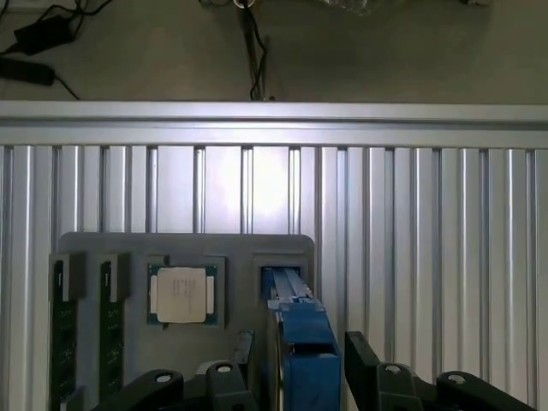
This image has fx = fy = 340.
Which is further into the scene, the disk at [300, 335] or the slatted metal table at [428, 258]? slatted metal table
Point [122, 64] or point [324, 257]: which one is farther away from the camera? point [122, 64]
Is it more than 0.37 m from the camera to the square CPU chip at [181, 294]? no
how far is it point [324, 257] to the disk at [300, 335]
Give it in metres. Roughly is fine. 0.16
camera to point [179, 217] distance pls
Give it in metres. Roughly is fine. 0.28
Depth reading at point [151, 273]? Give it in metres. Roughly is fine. 0.26
